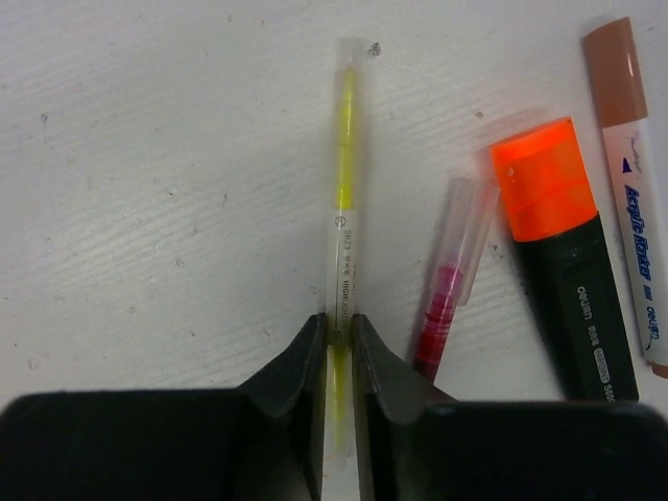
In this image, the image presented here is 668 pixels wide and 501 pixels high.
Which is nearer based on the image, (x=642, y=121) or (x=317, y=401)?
(x=317, y=401)

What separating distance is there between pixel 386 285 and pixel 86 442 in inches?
4.78

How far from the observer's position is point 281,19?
0.429 feet

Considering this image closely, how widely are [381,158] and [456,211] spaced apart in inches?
1.24

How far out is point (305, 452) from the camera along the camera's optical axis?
6.8cm

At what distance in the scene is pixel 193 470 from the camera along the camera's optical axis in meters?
0.031

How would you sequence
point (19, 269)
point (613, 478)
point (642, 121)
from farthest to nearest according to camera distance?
point (19, 269) > point (642, 121) > point (613, 478)

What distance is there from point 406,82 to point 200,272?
97mm

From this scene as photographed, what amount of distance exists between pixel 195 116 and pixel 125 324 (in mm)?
81

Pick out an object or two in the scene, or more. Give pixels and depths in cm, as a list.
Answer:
- thin yellow pen (341, 224): 14.3 cm

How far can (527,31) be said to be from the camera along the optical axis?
13.0 cm

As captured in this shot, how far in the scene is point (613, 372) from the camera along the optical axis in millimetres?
140

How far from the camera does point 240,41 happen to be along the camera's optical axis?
0.434ft

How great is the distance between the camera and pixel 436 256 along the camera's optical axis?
0.476 ft

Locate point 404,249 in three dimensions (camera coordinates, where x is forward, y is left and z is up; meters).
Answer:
(0.145, -0.022, 0.002)

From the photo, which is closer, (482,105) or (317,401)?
(317,401)

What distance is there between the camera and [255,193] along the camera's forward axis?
142 mm

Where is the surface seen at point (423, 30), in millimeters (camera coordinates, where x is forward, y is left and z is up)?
(130, -26, 72)
